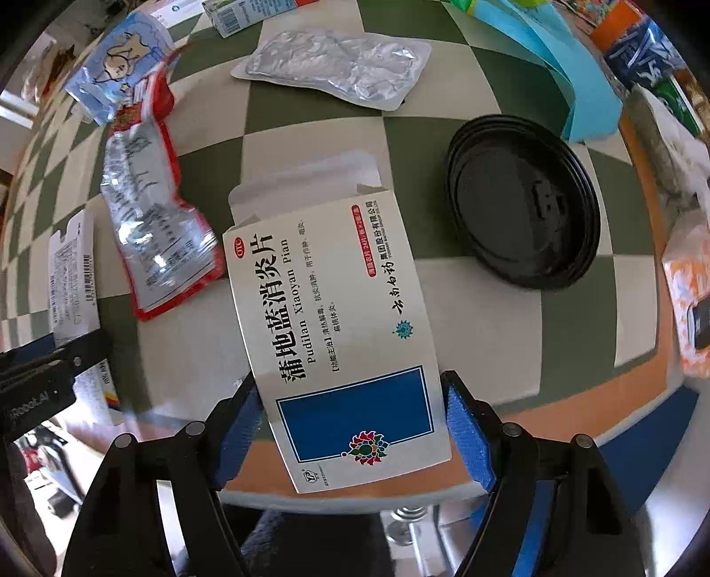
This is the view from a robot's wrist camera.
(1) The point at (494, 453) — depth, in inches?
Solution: 2.4 inches or so.
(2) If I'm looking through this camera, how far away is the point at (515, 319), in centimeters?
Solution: I'd say 18.5 centimeters.
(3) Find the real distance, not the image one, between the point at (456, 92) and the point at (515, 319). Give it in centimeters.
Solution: 20.7 centimeters or so.
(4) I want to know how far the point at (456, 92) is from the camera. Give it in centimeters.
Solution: 18.4 centimeters, roughly.
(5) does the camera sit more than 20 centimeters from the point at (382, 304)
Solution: No
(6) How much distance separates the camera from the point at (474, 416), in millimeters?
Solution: That's 78 millimeters.
